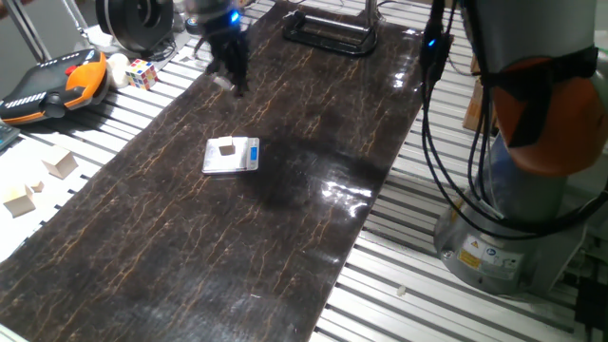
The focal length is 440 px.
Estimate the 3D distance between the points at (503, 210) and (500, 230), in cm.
3.5
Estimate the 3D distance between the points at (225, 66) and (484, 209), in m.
0.499
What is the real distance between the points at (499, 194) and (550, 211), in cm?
7.5
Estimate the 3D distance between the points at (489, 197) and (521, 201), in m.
0.044
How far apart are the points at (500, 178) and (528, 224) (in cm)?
8.0
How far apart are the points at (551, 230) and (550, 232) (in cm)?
0.4
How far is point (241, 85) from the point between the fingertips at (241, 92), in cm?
1.5
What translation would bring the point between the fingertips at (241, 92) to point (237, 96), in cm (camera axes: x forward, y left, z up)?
-2.2, 0.4, -1.1
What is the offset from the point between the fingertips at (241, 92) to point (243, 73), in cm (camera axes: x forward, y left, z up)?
-2.1, -0.7, 3.3
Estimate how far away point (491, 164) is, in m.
0.685
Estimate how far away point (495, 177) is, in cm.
67.7
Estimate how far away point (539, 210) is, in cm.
65.0
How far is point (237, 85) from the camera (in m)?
0.825
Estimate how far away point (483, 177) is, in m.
0.690
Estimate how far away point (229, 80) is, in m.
0.808
